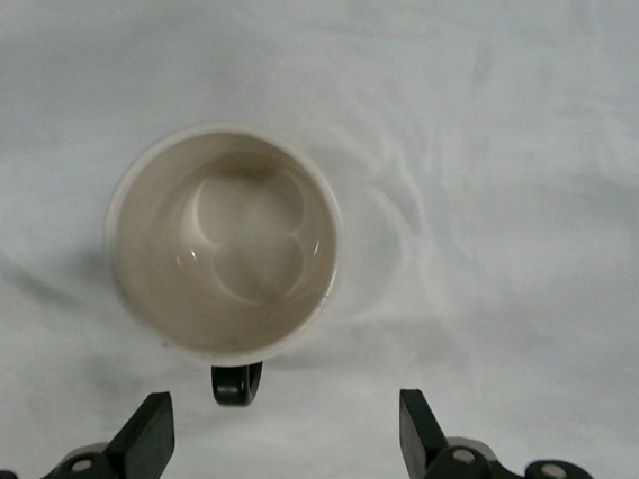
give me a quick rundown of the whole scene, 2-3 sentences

A mug with a cream interior and a black handle is seen from above on a wrinkled, pale grey-white surface that looks like cloth. The handle points toward the bottom of the frame. Two black gripper fingers come in at the bottom edge, and neither is holding anything.

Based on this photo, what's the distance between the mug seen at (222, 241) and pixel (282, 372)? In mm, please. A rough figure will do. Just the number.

84

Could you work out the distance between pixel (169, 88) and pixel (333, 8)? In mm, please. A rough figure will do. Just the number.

100

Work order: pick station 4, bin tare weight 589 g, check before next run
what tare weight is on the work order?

589 g

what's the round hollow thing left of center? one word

Mug

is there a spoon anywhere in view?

No, there's no spoon in view.

